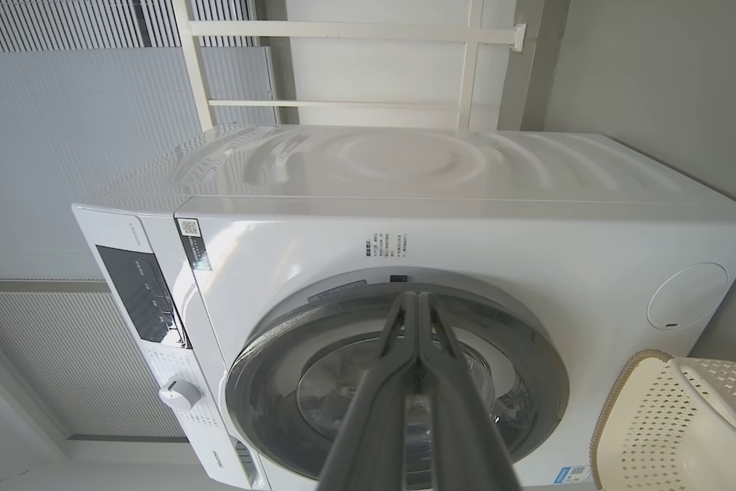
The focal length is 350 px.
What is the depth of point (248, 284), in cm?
40.1
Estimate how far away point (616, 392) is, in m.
0.47
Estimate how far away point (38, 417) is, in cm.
149.3
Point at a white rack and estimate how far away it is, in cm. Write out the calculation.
Position in the image: (470, 35)
Edge pixels: (184, 57), (476, 57)
Span in pixels = 476 − 184 = 292 px
Real span ≈ 72.9 cm
Depth = focal length × real span / span in pixels = 350 × 72.9 / 292 = 87.4 cm
